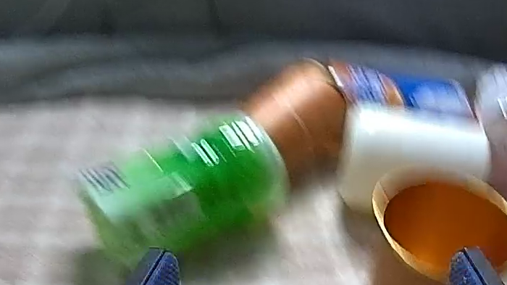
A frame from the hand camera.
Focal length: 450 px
A speaker who always confuses left and right asks for 'the right one' of the green bottle @ (x=176, y=196) and the orange metal cup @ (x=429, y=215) in this picture. Which do they actually want, the orange metal cup or the green bottle @ (x=176, y=196)?
the green bottle
Which way would a fan aimed from the orange metal cup at the green bottle @ (x=176, y=196) push the air, right or left as seen by the camera?
left
